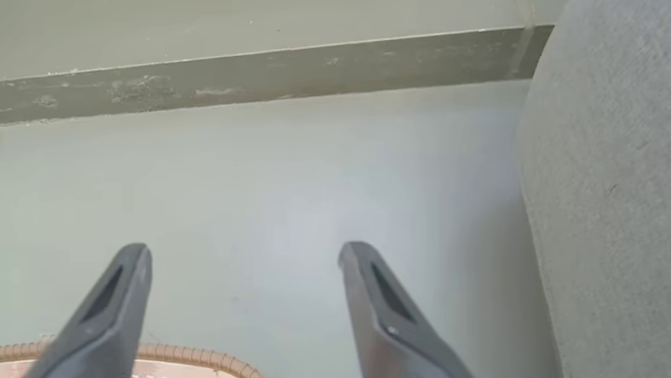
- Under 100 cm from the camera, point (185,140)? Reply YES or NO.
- YES
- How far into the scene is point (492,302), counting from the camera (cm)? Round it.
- 44 cm
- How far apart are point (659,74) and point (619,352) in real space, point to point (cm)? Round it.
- 13 cm
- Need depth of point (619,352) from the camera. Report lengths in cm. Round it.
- 25 cm
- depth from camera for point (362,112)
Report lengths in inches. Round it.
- 22 in
